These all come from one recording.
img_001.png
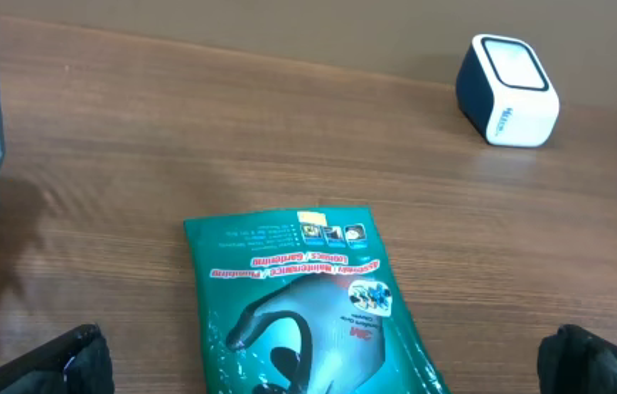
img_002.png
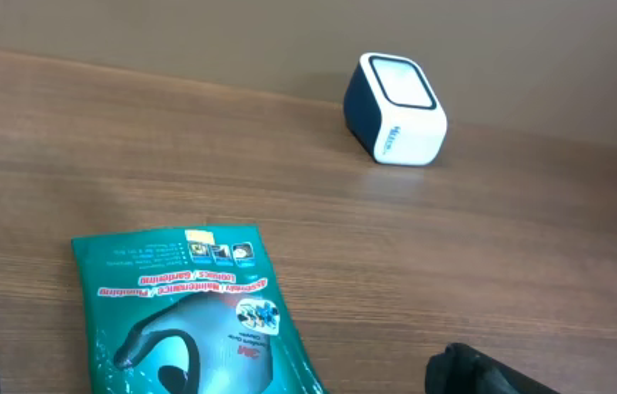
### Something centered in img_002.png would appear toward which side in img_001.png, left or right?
Right

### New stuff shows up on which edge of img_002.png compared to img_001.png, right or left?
Right

